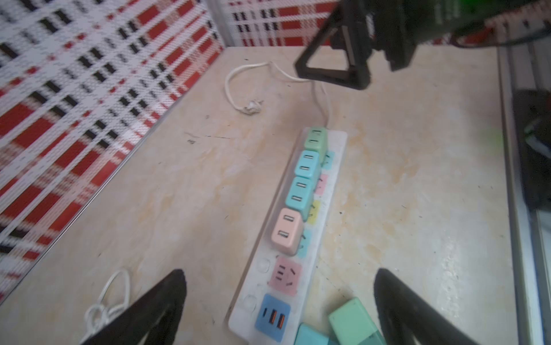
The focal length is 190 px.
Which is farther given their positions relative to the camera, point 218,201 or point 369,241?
point 218,201

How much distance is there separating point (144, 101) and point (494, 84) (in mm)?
794

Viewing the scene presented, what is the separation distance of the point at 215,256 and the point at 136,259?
0.151 m

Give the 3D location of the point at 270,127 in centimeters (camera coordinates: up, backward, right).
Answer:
(8.7, -42.3, -1.7)

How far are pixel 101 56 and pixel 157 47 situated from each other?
5.53 inches

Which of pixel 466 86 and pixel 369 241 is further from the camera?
pixel 466 86

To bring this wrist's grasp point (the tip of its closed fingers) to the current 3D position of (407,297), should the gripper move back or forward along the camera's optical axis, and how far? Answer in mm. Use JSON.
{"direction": "back", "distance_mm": 22}

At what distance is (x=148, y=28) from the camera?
0.517m

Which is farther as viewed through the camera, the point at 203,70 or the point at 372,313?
the point at 203,70

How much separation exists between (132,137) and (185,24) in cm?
36.0

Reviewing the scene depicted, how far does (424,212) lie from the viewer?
265 mm

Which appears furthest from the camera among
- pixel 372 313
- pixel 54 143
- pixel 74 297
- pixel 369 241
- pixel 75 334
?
pixel 54 143

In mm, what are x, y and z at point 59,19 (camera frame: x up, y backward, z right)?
(278, -382, -432)

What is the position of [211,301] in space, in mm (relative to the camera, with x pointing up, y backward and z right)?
(-172, -271, -94)

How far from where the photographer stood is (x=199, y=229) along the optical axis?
0.334 meters

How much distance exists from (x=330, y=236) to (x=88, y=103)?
593 mm

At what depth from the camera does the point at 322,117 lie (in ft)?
1.317

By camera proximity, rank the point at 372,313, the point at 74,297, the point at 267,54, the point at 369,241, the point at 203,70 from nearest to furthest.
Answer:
1. the point at 372,313
2. the point at 369,241
3. the point at 74,297
4. the point at 267,54
5. the point at 203,70

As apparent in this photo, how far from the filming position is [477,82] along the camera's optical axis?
35.3 centimetres

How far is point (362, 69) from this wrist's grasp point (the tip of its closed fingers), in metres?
0.155

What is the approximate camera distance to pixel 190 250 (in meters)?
0.319

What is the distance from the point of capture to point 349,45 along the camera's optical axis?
0.152 m

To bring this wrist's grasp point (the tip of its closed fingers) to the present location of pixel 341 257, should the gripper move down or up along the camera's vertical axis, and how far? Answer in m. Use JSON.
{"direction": "down", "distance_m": 0.059}

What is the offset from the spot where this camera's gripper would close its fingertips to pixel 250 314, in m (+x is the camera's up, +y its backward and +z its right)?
(-0.107, -0.130, -0.033)

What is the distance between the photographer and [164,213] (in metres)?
0.372

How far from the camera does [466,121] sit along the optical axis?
319 millimetres

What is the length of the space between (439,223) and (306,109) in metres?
0.296
